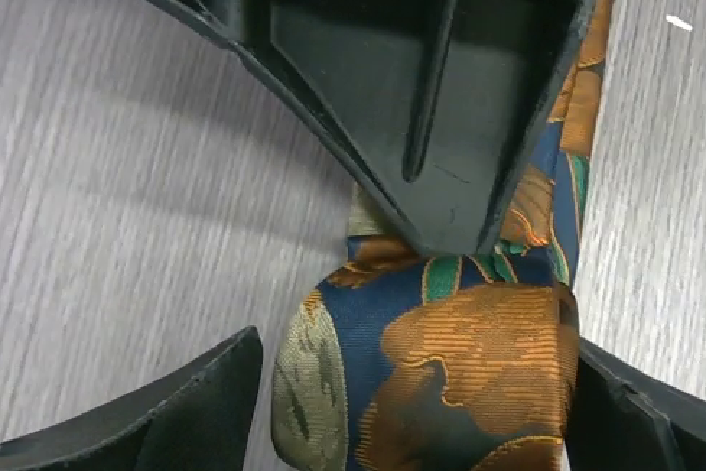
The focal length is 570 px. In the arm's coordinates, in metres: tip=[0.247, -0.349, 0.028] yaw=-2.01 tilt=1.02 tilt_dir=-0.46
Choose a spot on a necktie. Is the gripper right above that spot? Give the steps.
Necktie: pixel (426, 369)
Spot straight below the gripper: (413, 344)
Error right in the picture ≈ 0.002 m
Error up in the picture ≈ -0.006 m
Picture right, in the arm's axes = (cos(yaw), sin(yaw)) = (cos(-2.01), sin(-2.01)) = (-0.425, -0.905)
Picture up, in the arm's axes = (-sin(yaw), cos(yaw)) = (0.905, -0.425)
Move = error right × picture right + error up × picture up = 0.002 × (-0.425, -0.905) + (-0.006) × (0.905, -0.425) = (-0.006, 0.001) m
Goal = tip + move = (0.247, -0.349) + (-0.006, 0.001) = (0.241, -0.348) m
Length of the move = √((-0.006)² + 0.001²) = 0.006 m
Lined up (within 0.02 m)? 0.006 < 0.02, so yes
